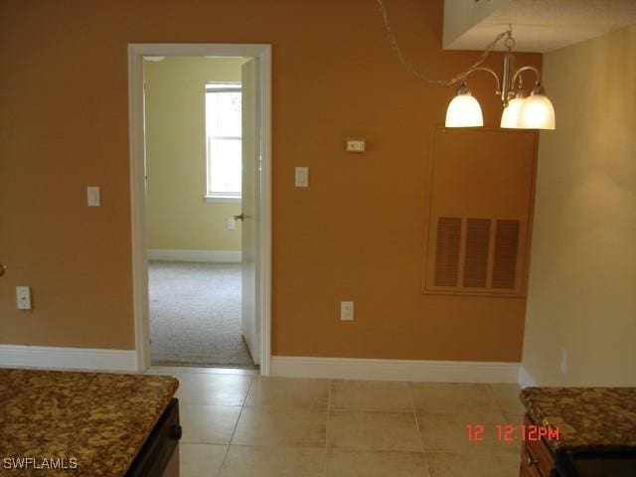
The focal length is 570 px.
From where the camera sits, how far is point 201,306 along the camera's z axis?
5102mm

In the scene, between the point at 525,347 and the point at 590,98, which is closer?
the point at 590,98

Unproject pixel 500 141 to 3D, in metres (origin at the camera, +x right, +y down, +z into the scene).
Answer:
(1.06, -0.57, 3.32)

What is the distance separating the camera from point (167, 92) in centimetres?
657

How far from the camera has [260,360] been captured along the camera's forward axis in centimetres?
363

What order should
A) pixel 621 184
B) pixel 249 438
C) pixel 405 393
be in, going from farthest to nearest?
pixel 405 393, pixel 249 438, pixel 621 184

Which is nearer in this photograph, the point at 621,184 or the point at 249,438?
the point at 621,184

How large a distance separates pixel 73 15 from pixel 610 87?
292 centimetres

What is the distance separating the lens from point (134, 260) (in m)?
3.52

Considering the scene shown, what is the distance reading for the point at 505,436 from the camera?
293 cm

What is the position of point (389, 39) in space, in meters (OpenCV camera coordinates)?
(0.41, -1.14, 3.27)

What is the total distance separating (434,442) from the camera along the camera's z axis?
2.85 meters

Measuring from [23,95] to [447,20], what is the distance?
2527 mm

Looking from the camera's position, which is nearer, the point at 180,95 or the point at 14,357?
the point at 14,357

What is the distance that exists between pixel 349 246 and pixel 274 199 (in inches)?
21.1

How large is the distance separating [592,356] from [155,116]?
5.45m

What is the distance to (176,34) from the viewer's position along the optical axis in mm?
3307

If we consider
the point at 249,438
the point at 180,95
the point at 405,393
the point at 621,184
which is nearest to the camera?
the point at 621,184

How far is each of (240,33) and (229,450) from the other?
2.28 meters

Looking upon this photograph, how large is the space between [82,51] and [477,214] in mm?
2528

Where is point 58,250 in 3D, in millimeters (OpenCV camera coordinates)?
(-1629, 78, 3566)

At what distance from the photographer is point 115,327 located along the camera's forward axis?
3619 mm

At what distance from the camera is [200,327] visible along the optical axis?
4535mm
